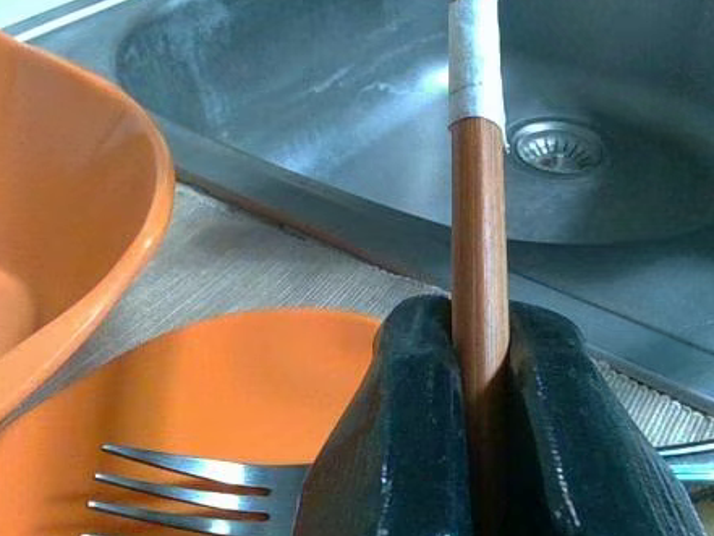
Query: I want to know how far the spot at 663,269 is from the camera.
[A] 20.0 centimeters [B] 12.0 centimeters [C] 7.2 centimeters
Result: A
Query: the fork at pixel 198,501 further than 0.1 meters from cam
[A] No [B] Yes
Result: B
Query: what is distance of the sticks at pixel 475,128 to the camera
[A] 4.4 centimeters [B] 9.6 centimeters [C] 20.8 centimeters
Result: B
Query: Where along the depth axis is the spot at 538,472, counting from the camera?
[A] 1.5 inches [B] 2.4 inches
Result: B
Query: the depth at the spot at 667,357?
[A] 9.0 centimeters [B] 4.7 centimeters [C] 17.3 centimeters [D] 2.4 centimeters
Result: C
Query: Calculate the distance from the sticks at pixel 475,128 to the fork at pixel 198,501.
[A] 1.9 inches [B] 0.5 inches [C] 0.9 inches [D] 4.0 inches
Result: D
